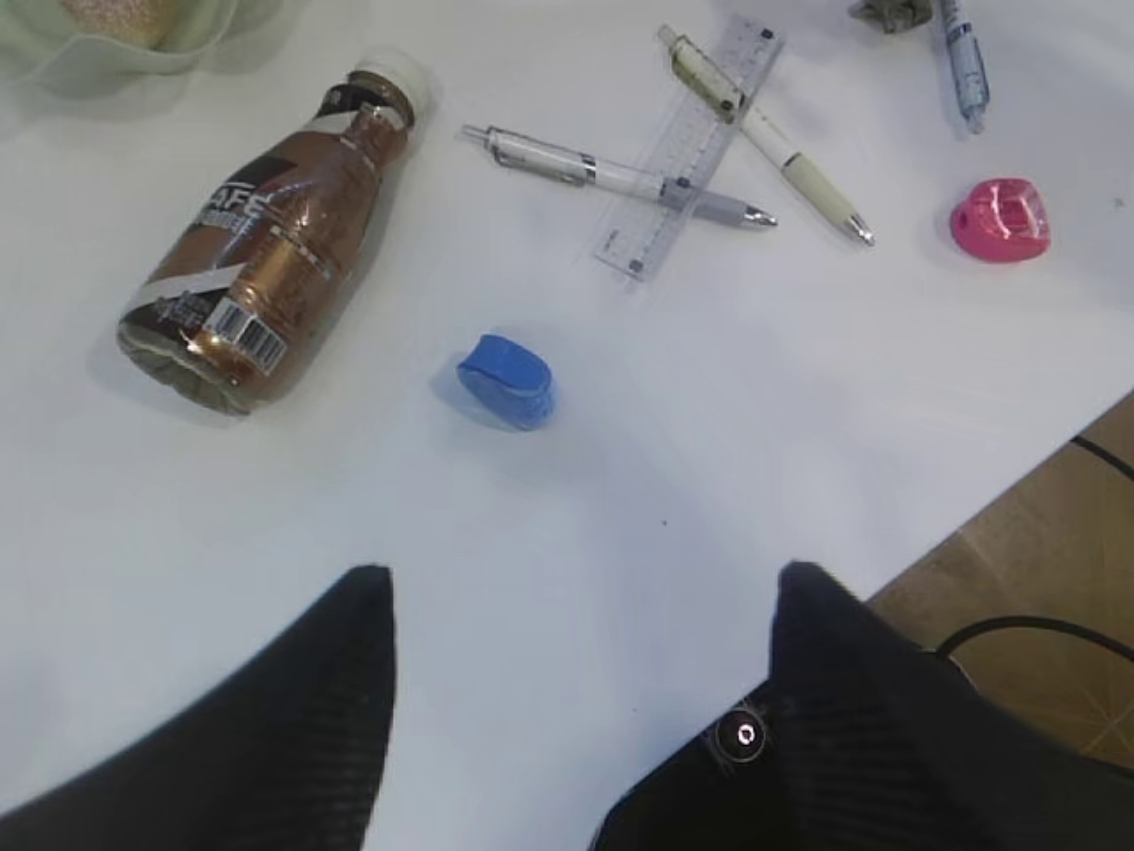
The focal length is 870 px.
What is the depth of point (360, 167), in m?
0.347
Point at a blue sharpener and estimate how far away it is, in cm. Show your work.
Location: (504, 378)
Edge pixels: (471, 349), (552, 415)
Apparent size = √((552 - 471)² + (415 - 349)²) = 104 px
Actual size ≈ 4.3 cm
Distance = focal length × actual size / apparent size = 870 × 4.3 / 104 = 36.0 cm
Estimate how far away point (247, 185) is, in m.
0.323
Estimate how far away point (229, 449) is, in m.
0.343
